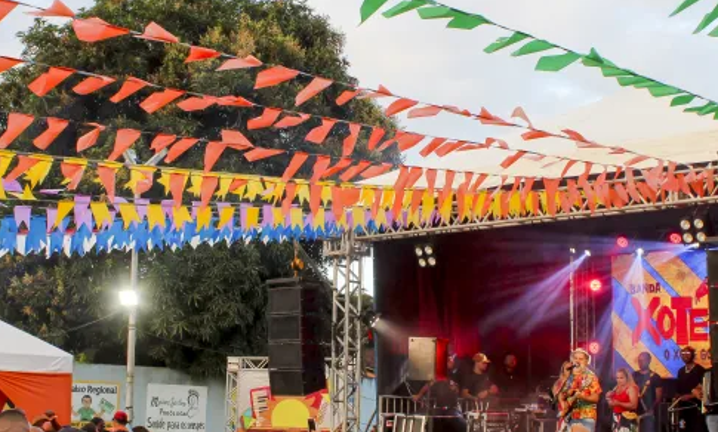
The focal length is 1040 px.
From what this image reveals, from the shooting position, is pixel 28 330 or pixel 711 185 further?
pixel 28 330

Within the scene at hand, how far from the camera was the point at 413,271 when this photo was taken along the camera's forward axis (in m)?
16.1

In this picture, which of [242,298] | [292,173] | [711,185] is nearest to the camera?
[292,173]

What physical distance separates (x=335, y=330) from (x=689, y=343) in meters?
4.89

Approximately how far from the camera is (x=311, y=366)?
1433cm

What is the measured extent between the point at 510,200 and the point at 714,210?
2.89 metres

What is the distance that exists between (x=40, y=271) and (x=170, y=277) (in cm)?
295

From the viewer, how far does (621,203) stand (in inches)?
464

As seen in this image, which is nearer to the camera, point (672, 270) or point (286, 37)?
point (672, 270)

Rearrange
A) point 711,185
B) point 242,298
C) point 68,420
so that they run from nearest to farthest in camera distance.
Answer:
point 711,185
point 68,420
point 242,298

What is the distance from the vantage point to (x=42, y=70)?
20.2 meters

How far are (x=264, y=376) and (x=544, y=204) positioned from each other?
6.64 metres

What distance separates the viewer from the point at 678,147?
1121 cm

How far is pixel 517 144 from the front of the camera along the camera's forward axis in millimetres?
14401

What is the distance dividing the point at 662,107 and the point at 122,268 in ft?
36.8

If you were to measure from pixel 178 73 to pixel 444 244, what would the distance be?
22.7 ft

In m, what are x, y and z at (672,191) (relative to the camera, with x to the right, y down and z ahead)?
(3.46, -0.27, 11.56)

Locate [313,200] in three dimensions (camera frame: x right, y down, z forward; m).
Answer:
(-0.43, -0.15, 9.70)

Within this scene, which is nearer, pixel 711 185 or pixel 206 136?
pixel 711 185

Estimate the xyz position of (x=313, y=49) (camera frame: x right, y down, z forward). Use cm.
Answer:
(-95, -343, 2143)

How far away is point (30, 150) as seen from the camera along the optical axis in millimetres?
20045

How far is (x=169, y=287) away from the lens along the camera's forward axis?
1980 cm

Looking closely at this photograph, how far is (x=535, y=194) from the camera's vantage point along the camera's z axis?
1221 cm
